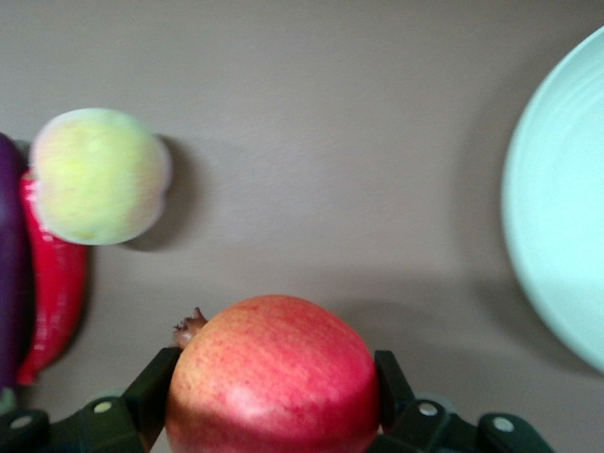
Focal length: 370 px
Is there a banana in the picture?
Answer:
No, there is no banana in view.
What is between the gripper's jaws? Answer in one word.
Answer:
Pomegranate
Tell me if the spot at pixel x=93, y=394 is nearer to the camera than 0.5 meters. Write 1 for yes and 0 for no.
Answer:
1
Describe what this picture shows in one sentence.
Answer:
A black gripper is around a red pomegranate on a grey surface, with a pale yellow-green peach, a red chili pepper and a purple eggplant on the left and part of a light turquoise dish on the right.
